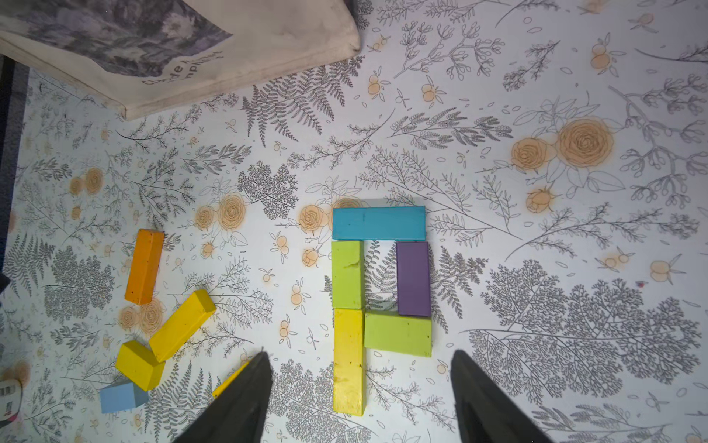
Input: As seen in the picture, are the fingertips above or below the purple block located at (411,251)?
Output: below
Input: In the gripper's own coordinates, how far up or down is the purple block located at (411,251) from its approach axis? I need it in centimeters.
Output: 3.3 cm down
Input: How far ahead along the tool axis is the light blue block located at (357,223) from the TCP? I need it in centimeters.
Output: 15.1 cm
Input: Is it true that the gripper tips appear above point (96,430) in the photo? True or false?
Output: true
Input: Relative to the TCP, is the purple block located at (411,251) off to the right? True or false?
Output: true
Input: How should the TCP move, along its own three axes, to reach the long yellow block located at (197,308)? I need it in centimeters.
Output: 18.4 cm left, then 12.0 cm down, then 14.9 cm forward
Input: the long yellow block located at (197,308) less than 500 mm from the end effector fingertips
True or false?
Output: true
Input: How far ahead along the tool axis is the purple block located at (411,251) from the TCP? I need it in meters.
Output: 0.127 m
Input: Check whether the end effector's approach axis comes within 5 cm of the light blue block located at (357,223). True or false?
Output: true
